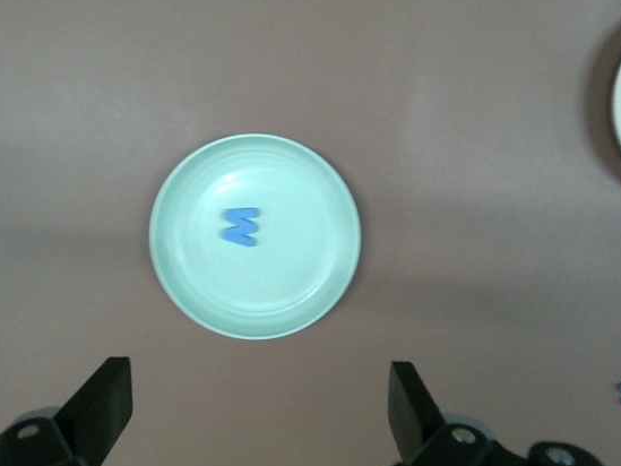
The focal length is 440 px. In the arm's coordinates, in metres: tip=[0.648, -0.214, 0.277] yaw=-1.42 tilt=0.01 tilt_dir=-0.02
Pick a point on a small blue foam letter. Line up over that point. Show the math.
Small blue foam letter: at (238, 216)
Spot straight below the gripper: (278, 257)
Error right in the image ≈ -0.039 m
Error up in the image ≈ 0.042 m
Image right, in the arm's axes = (cos(yaw), sin(yaw)) = (cos(-1.42), sin(-1.42)) = (0.150, -0.989)
Image up, in the arm's axes = (-sin(yaw), cos(yaw)) = (0.989, 0.150)
Move = error right × image right + error up × image up = -0.039 × (0.150, -0.989) + 0.042 × (0.989, 0.150) = (0.036, 0.045) m
Target = tip + move = (0.648, -0.214) + (0.036, 0.045) = (0.684, -0.169) m
Distance to move = √(0.036² + 0.045²) = 0.058 m
Lined up already (within 0.02 m)? 0.058 ≥ 0.02, so no
